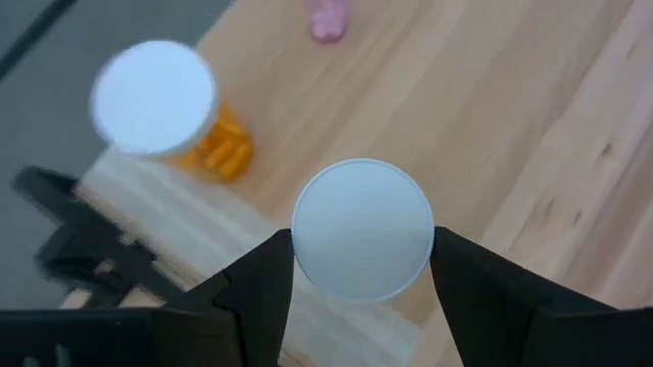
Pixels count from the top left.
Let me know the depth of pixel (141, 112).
Somewhere near 11.6 cm.

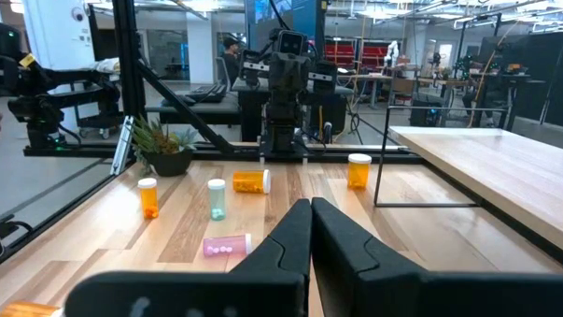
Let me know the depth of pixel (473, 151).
Somewhere near 39.6 cm.

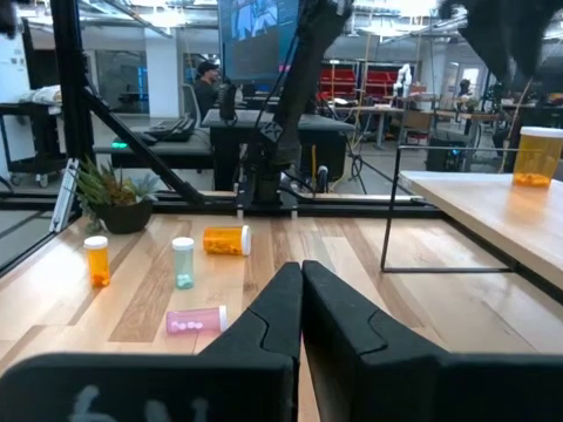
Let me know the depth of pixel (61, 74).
Somewhere near 65.1 cm.

